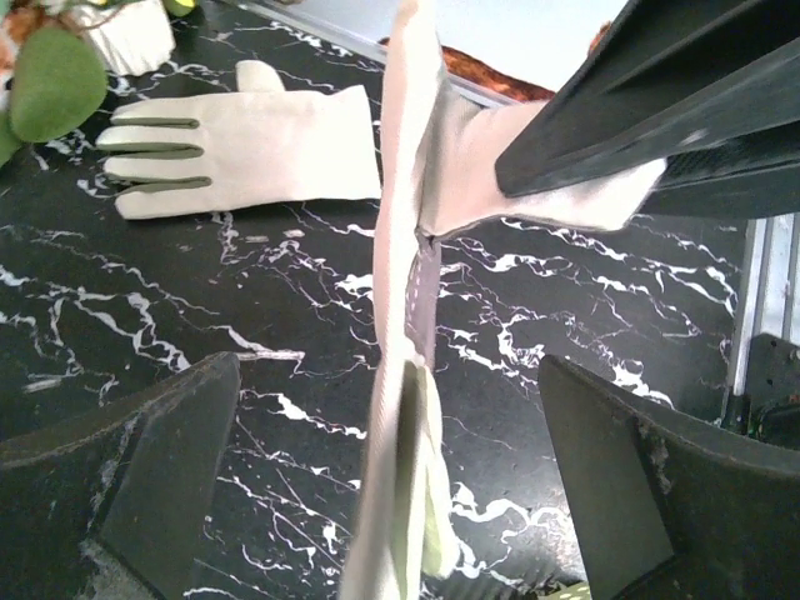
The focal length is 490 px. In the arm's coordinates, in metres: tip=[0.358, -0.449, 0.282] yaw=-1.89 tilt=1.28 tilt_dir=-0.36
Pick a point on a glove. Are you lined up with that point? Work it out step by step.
Glove: pixel (259, 144)
Spot straight below the gripper: (388, 365)
Error right in the picture: about -0.100 m
Error up in the picture: about 0.289 m
Picture right, in the arm's axes = (cos(yaw), sin(yaw)) = (cos(-1.89), sin(-1.89)) = (-0.314, -0.949)
Picture up, in the arm's axes = (-sin(yaw), cos(yaw)) = (0.949, -0.314)
Move = error right * picture right + error up * picture up = -0.100 * (-0.314, -0.949) + 0.289 * (0.949, -0.314) = (0.306, 0.004) m
Goal = tip + move = (0.358, -0.449) + (0.306, 0.004) = (0.664, -0.445) m
Length of the move = sqrt(0.306^2 + 0.004^2) = 0.306 m
Lined up (within 0.02 m)? 0.306 >= 0.02, so no
